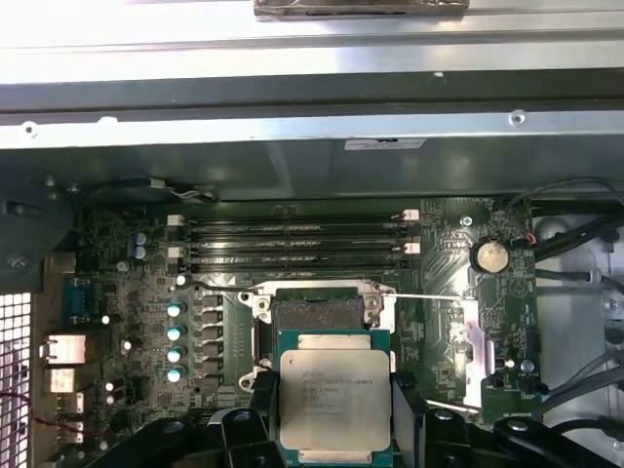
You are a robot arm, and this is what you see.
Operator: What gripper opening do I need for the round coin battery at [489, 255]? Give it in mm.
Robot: It measures about 24 mm.
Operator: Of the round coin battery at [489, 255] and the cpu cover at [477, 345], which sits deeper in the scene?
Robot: That would be the round coin battery.
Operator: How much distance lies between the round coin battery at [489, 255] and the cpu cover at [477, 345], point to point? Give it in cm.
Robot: It comes to 7 cm.
